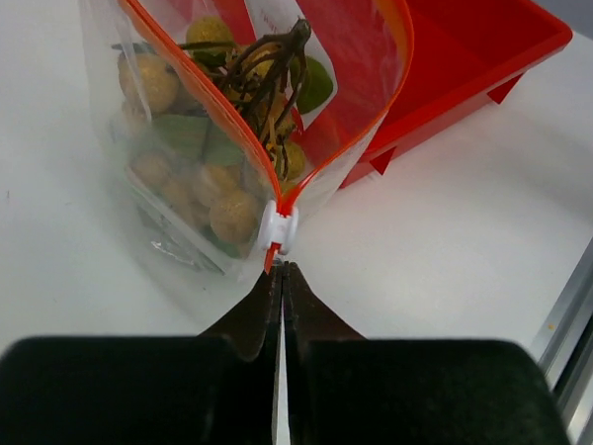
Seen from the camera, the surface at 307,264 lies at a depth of 31.1cm.
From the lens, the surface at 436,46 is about 45.4cm away.
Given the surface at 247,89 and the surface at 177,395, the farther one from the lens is the surface at 247,89.
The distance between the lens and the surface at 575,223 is 35.6cm.
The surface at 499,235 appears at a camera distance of 34.1cm.
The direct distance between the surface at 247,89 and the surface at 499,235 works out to 26.6cm.
